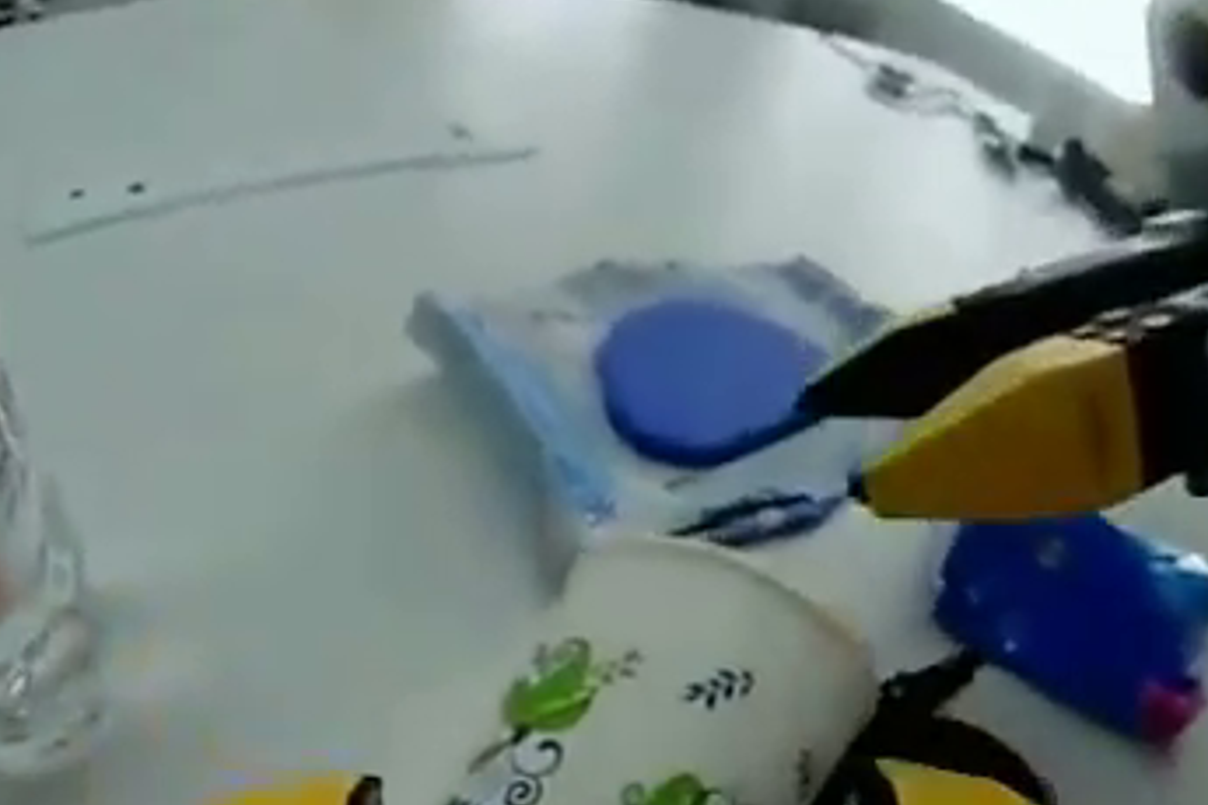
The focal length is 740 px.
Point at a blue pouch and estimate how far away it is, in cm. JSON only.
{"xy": [1097, 614], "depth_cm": 22.7}
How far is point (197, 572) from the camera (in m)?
0.18
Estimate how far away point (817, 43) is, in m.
1.09
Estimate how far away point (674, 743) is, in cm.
11.4
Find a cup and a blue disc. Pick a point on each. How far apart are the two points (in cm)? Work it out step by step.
Cup: pixel (684, 701), depth ≈ 11.8 cm
Blue disc: pixel (702, 379), depth ≈ 26.6 cm
Gap across the image ≈ 7.4 cm
Depth gap = 26.6 - 11.8 = 14.8 cm
Straight-line distance = √(gap across the image² + depth gap²) = √(7.4² + 14.8²) = 16.5 cm
